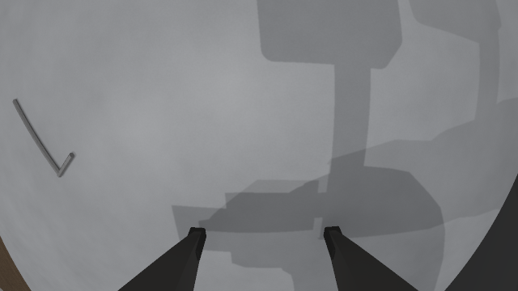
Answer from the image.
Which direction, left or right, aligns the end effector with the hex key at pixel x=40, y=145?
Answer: From what I can see, left.
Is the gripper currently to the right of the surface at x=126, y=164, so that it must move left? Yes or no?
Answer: Yes
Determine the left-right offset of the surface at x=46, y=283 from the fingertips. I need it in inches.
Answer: 12.1 inches left or so.
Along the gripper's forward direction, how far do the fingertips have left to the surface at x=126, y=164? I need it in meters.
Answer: Looks like 0.006 meters.
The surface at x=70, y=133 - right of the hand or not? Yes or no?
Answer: No
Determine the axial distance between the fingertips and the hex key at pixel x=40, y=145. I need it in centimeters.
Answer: About 0.7 centimeters.
